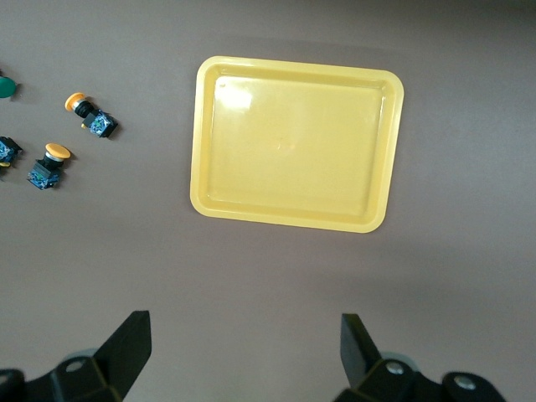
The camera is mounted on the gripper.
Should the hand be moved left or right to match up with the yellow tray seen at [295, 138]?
right
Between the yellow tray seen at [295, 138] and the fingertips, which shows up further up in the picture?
the yellow tray seen at [295, 138]
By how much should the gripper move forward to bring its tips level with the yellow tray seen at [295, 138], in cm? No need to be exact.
approx. 41 cm
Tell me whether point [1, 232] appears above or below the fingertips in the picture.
above
